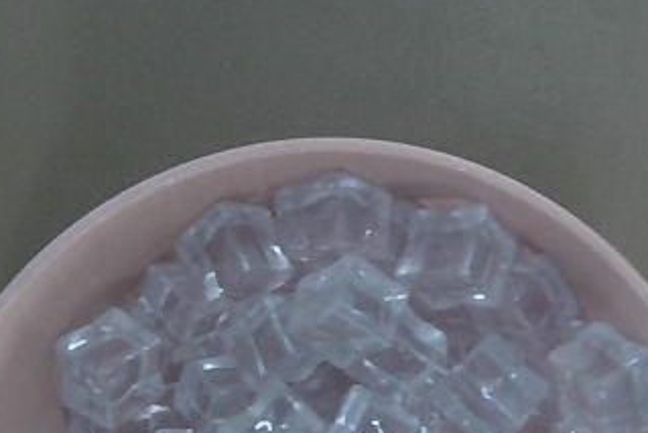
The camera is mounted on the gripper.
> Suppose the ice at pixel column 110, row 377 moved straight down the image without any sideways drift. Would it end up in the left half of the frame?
yes
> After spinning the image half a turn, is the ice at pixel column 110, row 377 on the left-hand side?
no
